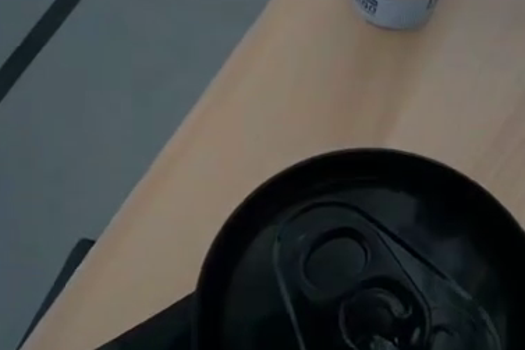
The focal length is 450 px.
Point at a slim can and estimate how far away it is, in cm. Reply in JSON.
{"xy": [396, 2], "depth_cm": 25.3}
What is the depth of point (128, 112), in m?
1.32
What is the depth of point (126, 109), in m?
1.32
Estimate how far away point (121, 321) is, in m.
0.23
